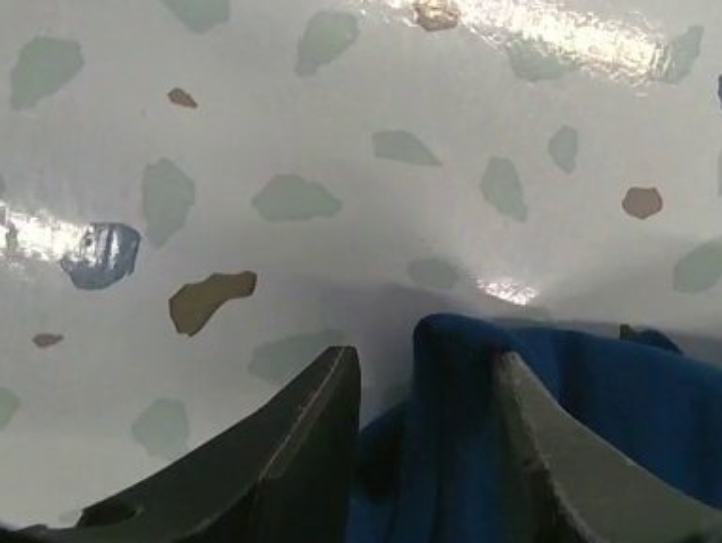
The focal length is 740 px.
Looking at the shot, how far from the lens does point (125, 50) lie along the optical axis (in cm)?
14.0

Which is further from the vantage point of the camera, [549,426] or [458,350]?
[458,350]

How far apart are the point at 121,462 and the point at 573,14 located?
0.444ft

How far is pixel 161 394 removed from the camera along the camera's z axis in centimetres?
16.3

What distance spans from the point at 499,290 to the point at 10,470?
0.110 meters

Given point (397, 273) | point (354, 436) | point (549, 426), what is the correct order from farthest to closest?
point (397, 273)
point (354, 436)
point (549, 426)

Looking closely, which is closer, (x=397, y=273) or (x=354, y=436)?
(x=354, y=436)

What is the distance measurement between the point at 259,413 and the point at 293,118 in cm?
6.3

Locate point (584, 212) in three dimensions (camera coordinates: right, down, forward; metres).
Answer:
(0.051, -0.013, 0.163)

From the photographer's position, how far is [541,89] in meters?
0.152

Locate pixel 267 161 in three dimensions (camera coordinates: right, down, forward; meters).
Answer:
(-0.018, -0.022, 0.150)

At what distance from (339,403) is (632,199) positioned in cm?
8.6

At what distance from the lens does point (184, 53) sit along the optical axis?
0.142 m

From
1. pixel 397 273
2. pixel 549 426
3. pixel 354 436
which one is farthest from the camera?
pixel 397 273

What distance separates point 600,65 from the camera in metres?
0.152

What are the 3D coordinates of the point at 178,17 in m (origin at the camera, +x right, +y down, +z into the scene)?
(-0.033, -0.047, 0.139)

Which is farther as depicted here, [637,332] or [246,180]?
[637,332]

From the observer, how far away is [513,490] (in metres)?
0.096

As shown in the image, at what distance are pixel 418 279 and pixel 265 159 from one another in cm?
4.2

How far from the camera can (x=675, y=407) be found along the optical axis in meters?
0.158

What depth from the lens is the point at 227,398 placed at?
16.6cm

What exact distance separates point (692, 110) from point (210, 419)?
12.8 cm

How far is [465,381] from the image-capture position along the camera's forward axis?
15.7cm
